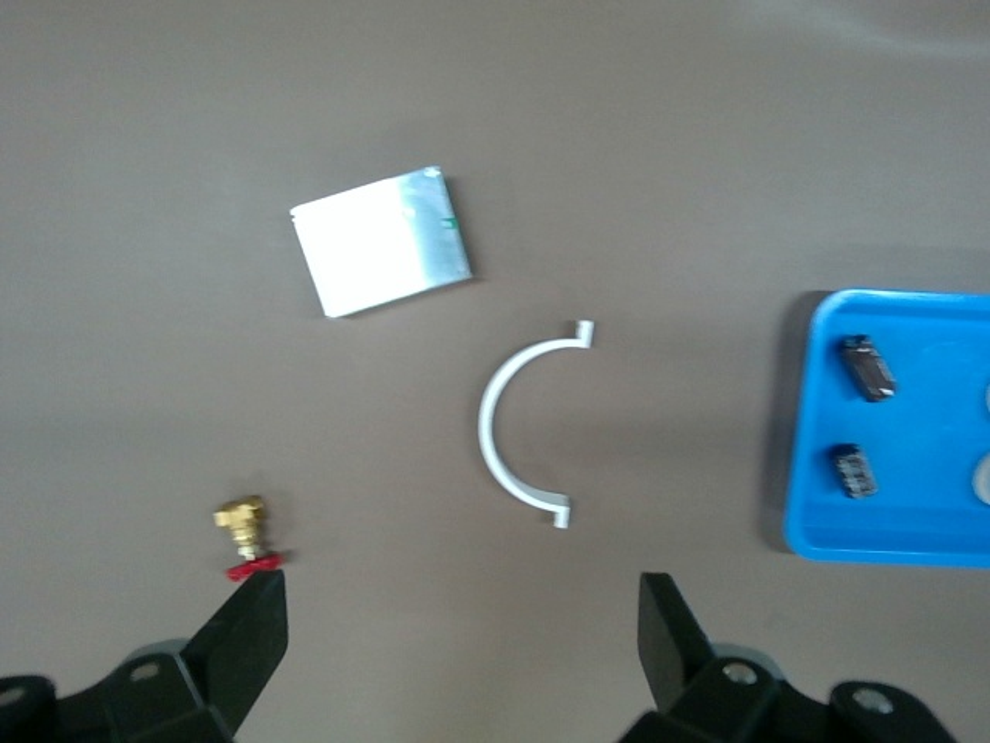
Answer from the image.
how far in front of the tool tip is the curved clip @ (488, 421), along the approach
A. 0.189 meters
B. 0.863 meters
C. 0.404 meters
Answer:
C
